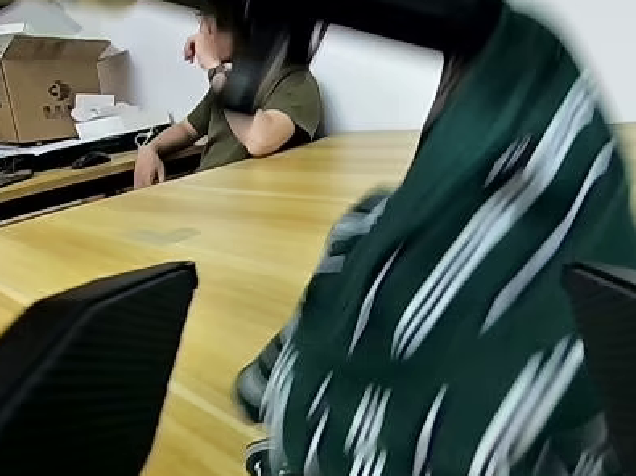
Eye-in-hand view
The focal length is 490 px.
Q: Quick one: depth of pixel x=398, y=320?
1: 18 centimetres
2: 8 centimetres
A: 1: 18 centimetres
Q: Which has the larger distance to the camera, pixel x=546, y=188 or pixel x=419, y=303?
1: pixel x=546, y=188
2: pixel x=419, y=303
A: 2: pixel x=419, y=303
Q: How far is pixel x=546, y=188 from pixel x=419, y=303?
1: 3 centimetres
2: 6 centimetres
A: 2: 6 centimetres
Q: Pixel x=97, y=383 is how far from the camera?
1: 4 centimetres
2: 7 centimetres
A: 2: 7 centimetres
Q: Depth estimate for pixel x=140, y=446, please.
1: 15 centimetres
2: 27 centimetres
3: 9 centimetres
4: 48 centimetres
A: 3: 9 centimetres
Q: Which one is deeper in the image, pixel x=29, y=317 or pixel x=205, y=380?
1: pixel x=29, y=317
2: pixel x=205, y=380
A: 2: pixel x=205, y=380
